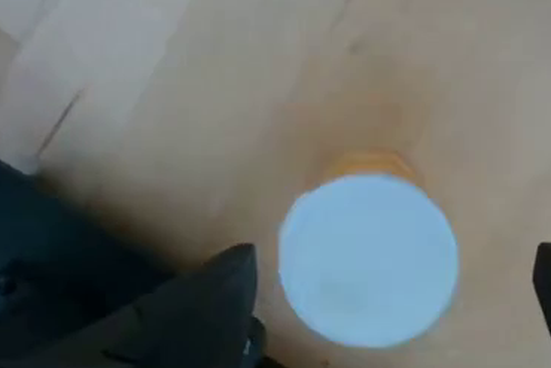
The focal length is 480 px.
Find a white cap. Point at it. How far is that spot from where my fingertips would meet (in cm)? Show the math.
Where the fingertips would meet: at (393, 268), depth ~ 11.0 cm
White cap: at (368, 262), depth ~ 11.7 cm
Ahead = object depth - fingertip depth = 11.7 - 11.0 = 0.7 cm
Right of the fingertips ~ -0.5 cm
Down from the fingertips ~ 0.0 cm
Distance = sqrt(ahead**2 + right**2 + down**2) = sqrt(0.7**2 + (-0.5)**2 + 0.0**2) = 0.9 cm
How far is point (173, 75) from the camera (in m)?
0.176
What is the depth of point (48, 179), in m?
0.188
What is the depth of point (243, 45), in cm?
17.3
